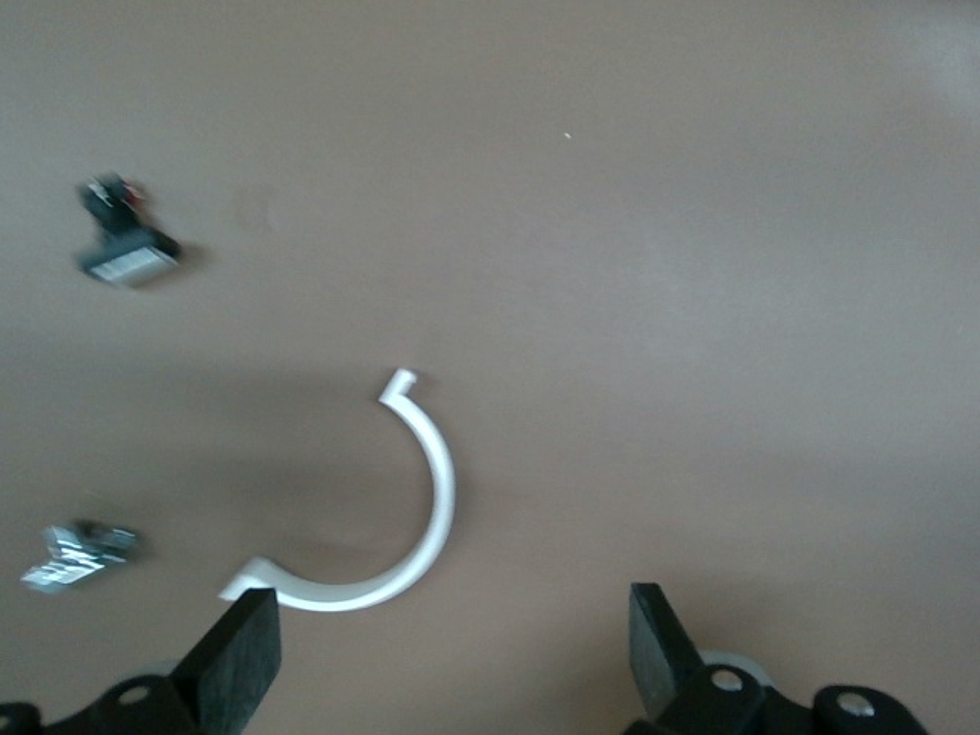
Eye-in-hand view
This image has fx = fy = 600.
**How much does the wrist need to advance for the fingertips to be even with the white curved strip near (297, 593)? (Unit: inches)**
9.1 inches

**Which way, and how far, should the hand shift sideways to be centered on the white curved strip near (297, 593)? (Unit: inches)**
left: 4.9 inches

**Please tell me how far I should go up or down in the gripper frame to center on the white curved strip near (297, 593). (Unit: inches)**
down: 4.3 inches

